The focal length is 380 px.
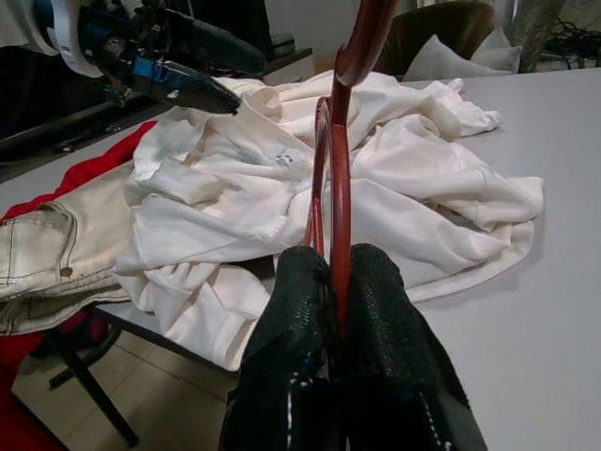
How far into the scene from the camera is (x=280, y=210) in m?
0.28

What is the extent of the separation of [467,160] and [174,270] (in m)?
0.24

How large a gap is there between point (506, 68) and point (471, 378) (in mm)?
1134

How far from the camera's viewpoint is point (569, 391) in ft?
0.61

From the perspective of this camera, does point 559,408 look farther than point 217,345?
No

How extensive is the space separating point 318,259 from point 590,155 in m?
0.41

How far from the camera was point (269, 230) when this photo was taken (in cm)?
26.4

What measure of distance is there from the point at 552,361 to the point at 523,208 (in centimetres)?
11.3

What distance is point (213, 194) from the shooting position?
28.0cm

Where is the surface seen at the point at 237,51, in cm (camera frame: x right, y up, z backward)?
(-4.9, 14.1, -30.4)

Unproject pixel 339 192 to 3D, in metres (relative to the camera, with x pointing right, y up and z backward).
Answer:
(0.008, 0.007, -0.077)

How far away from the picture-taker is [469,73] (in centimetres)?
106.7

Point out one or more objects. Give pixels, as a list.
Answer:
- wire [341, 189]

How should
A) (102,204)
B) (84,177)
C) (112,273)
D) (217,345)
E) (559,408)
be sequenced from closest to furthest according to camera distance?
(559,408), (217,345), (112,273), (102,204), (84,177)

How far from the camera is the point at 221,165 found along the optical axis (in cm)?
30.2

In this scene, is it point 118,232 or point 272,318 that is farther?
point 118,232

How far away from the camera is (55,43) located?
260 mm

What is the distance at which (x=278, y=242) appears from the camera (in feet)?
0.86
